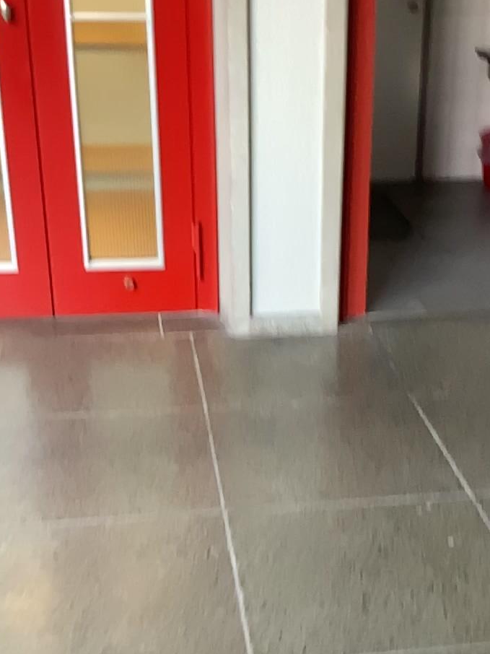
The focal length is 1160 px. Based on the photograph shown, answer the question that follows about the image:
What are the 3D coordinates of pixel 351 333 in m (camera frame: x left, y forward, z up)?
(-0.40, 4.31, -0.02)

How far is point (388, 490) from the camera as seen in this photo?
123 inches

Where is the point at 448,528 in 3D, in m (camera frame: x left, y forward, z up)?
(-0.52, 2.92, -0.52)

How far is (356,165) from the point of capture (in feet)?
14.2

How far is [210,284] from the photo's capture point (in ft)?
14.7

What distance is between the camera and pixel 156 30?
4.16m

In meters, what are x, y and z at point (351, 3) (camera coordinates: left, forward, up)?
(-0.37, 4.08, 1.11)

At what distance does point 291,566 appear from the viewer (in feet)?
9.05

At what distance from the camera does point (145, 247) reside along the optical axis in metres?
4.89

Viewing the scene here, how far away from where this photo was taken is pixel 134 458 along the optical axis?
332 centimetres

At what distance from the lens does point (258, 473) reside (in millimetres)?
3218

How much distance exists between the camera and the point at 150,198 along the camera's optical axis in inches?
180
